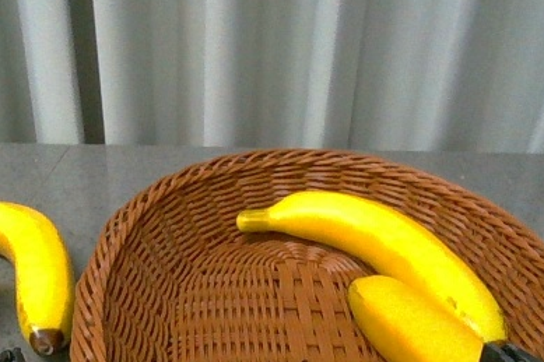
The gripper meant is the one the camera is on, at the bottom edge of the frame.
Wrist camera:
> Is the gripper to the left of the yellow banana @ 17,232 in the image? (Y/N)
N
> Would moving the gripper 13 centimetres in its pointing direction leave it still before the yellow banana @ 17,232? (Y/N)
Y
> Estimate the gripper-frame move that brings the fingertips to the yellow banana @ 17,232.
13.0 centimetres left, then 12.2 centimetres down, then 26.0 centimetres forward
